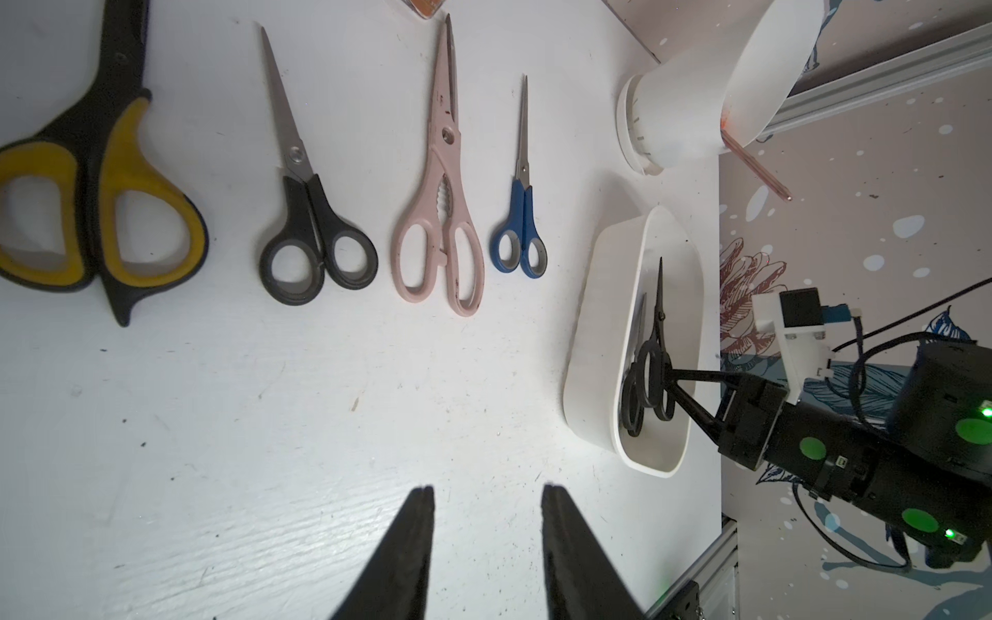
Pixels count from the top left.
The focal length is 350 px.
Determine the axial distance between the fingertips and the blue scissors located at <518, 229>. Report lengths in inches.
9.2 in
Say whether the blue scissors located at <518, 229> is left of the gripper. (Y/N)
N
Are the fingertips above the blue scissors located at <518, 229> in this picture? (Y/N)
N
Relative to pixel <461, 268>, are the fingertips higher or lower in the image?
lower
